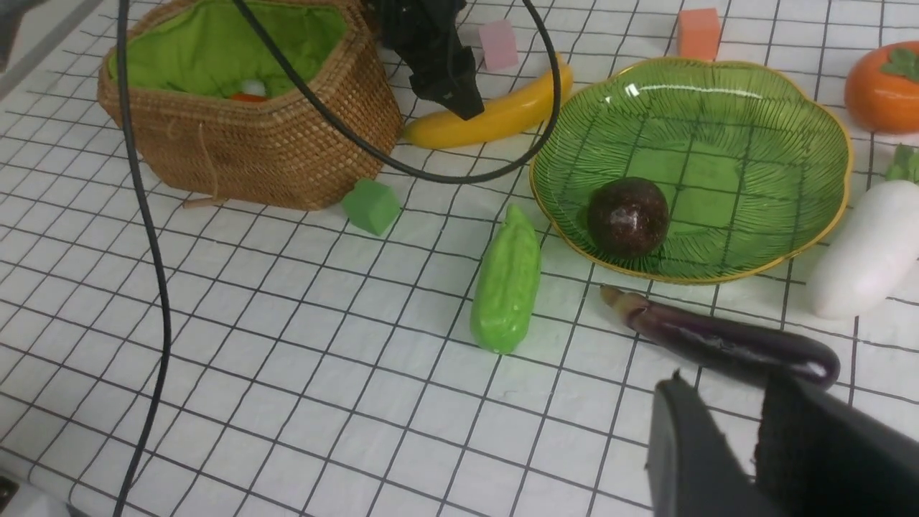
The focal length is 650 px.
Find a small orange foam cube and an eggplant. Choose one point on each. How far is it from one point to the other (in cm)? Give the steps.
Small orange foam cube: at (691, 40), depth ≈ 63.1 cm
Eggplant: at (744, 350), depth ≈ 43.7 cm
Difference across the image ≈ 27.7 cm
Depth difference = 63.1 - 43.7 = 19.4 cm
Distance = √(difference across the image² + depth difference²) = √(27.7² + 19.4²) = 33.8 cm
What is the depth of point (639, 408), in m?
0.462
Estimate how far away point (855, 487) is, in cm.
8.0
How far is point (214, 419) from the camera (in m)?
0.526
